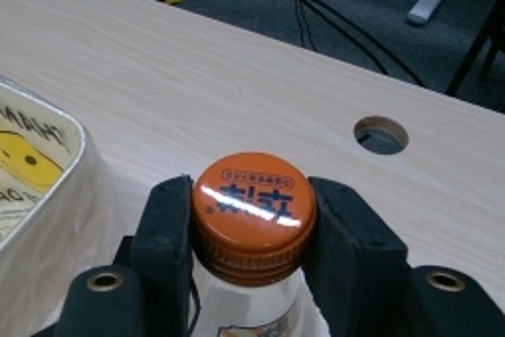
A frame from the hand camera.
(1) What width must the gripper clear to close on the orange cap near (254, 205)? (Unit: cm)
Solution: approx. 2.5 centimeters
